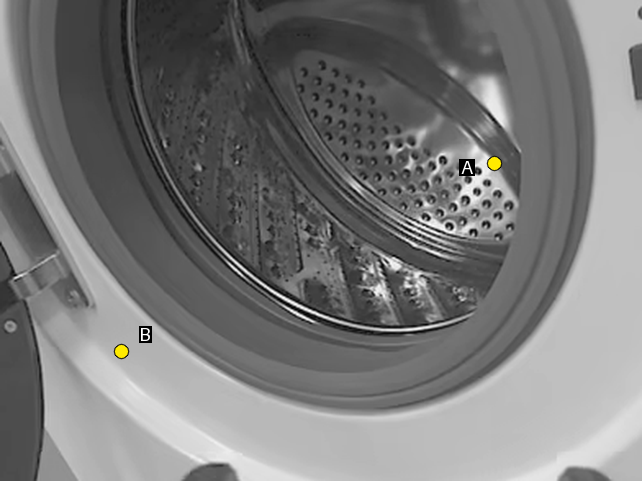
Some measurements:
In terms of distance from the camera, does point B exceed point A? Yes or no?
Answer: no
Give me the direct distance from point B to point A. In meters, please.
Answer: The real-world distance between point B and point A is approximately 0.392 m.
